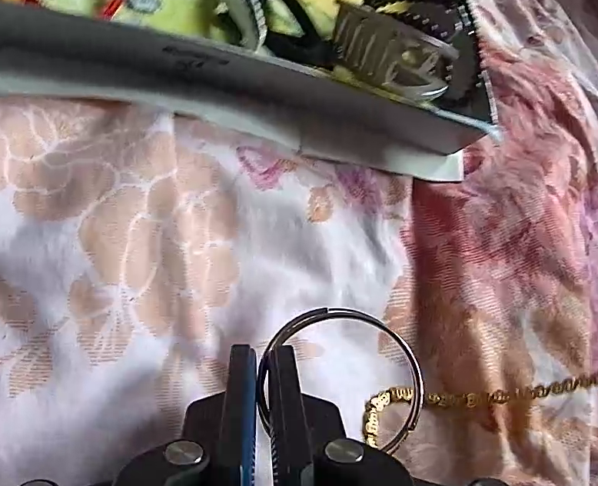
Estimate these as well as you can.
Question: For the silver cuff at (383,51) and the grey tray at (114,54), whose distance to the camera is larger?
Answer: The silver cuff

Question: What's the depth of the surface at (493,304) in this frame?
Answer: 197 mm

Question: What's the z-distance of the surface at (303,209) from the camera?
Answer: 183 mm

Question: At what distance from the camera does the surface at (4,322) appear?
Answer: 102 mm

Question: What distance separates the surface at (50,371) from the camera?
Answer: 104 mm

Question: The surface at (258,109) is how far from the camera?
Answer: 184 mm

Question: What's the depth to the surface at (110,304)?
Answer: 119 mm

Question: need distance the silver cuff at (383,51) to the surface at (110,304)
Answer: 151 mm

